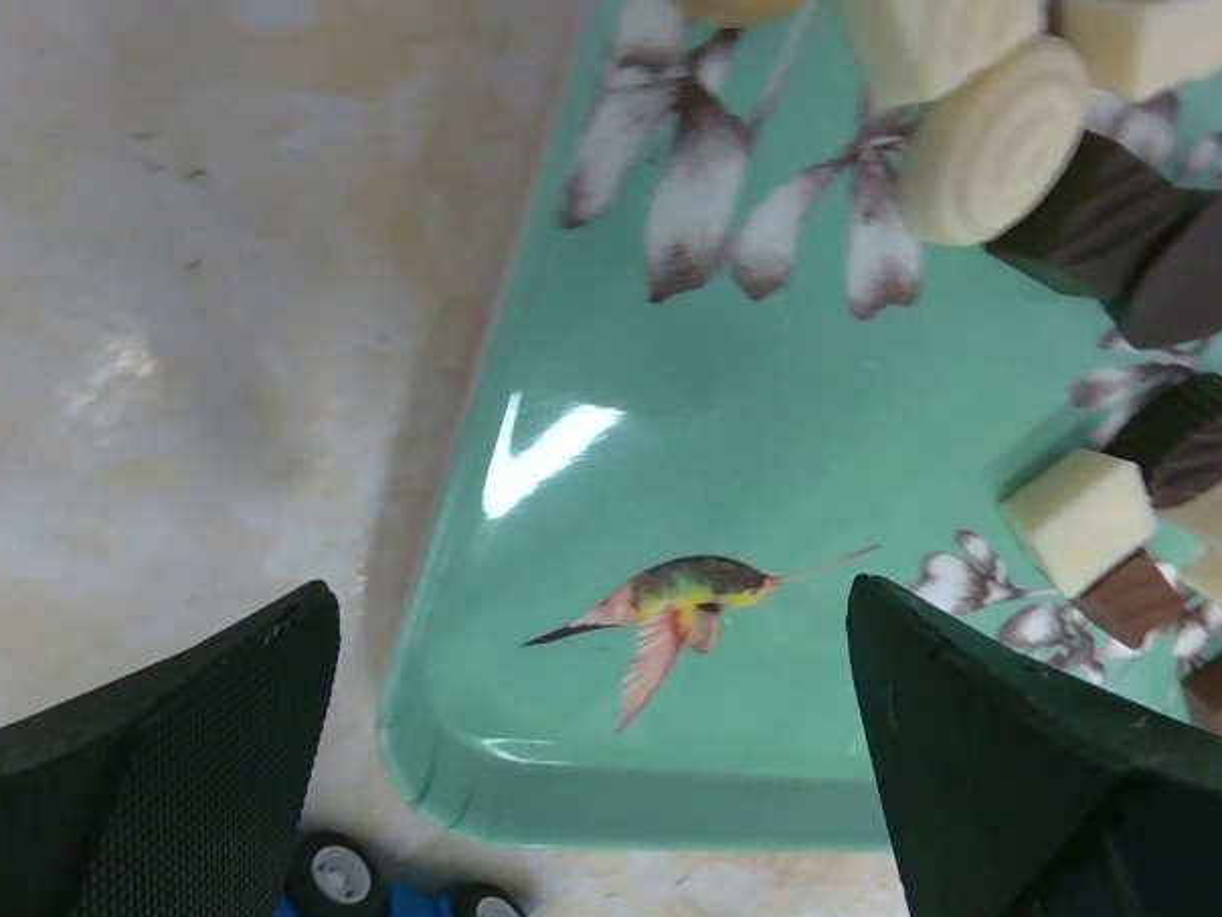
Query: Viewed in portrait after an anticlockwise quarter-turn, does the cream cube @ 1081,517 lie toward the top or bottom?
Result: top
Query: Suppose the cream cube @ 1081,517 moved straight down the image without any sideways drift. Would it end up in the right half of the frame?
Result: yes
